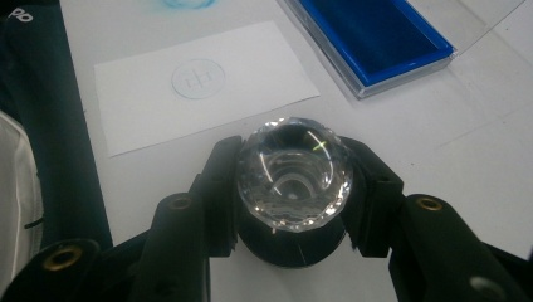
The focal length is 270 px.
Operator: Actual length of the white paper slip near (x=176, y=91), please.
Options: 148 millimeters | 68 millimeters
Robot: 148 millimeters
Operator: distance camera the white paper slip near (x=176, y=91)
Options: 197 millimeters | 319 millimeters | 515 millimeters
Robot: 197 millimeters
